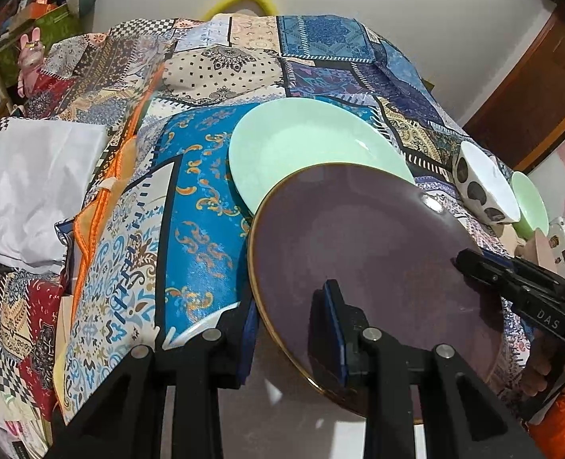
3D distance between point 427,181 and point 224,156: 8.3 inches
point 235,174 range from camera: 6.5 inches
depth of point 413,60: 49.8 inches
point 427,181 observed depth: 9.2 inches
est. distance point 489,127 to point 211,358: 98.6 inches
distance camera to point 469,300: 5.6 inches
